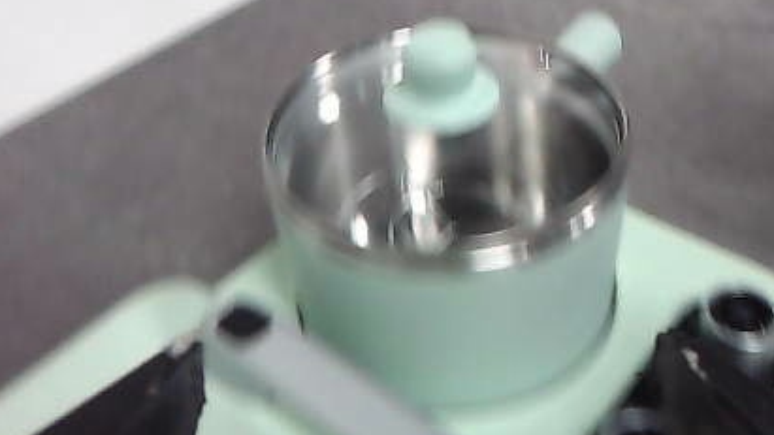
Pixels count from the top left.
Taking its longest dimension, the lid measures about 16cm.
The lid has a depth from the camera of 36cm.
